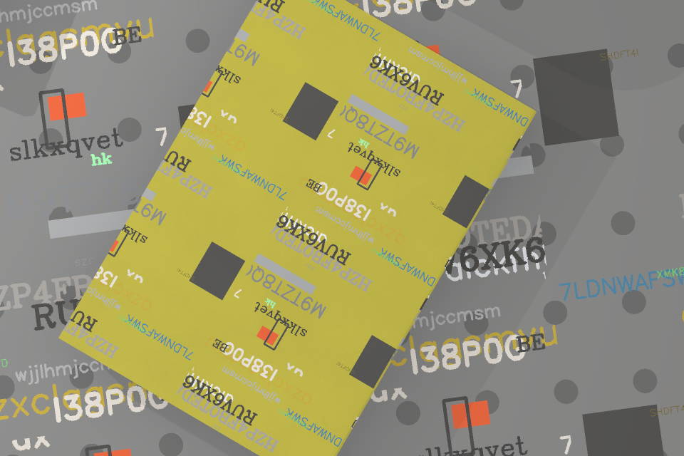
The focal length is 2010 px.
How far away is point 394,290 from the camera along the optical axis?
934 mm

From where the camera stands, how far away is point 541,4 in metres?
0.959

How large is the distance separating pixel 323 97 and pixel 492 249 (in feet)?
0.357

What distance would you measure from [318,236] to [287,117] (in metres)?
0.057

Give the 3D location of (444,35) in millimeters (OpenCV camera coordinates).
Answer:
(49, -92, 959)

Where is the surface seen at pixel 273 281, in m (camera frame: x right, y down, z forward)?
(-0.032, 0.025, 0.934)

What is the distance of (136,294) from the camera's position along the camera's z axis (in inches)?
36.77

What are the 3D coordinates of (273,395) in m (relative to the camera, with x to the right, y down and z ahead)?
(-0.032, 0.078, 0.932)

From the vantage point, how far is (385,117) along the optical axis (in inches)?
36.87

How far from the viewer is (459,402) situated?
0.953 metres

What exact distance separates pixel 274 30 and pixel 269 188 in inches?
2.90

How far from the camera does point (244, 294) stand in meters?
0.934

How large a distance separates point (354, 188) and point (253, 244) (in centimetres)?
5.4

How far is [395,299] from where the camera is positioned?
93.4 cm

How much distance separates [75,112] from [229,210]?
9.1 cm

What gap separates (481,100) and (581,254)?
8.9cm

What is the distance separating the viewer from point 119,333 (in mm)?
933

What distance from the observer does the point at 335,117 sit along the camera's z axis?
93.7 cm
